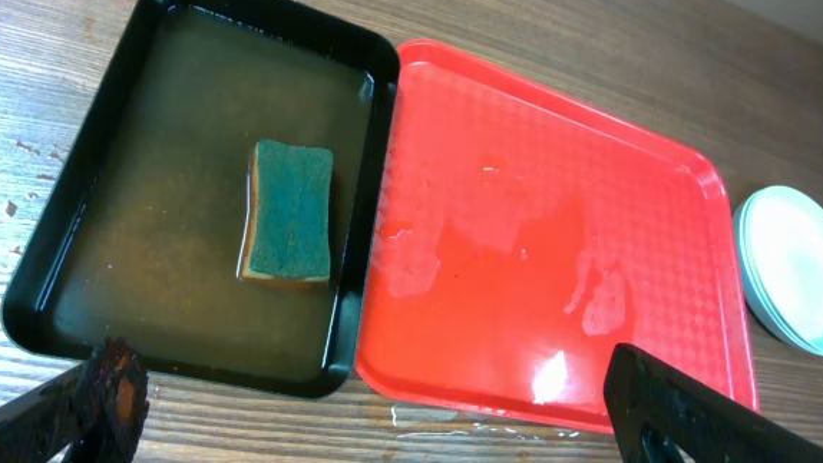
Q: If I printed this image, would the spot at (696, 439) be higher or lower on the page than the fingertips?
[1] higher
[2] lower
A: 2
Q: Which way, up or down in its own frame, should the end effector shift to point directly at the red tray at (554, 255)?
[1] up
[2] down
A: 2
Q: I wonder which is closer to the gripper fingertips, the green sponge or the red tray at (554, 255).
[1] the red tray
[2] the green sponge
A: 2
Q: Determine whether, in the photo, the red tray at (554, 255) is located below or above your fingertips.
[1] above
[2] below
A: 1
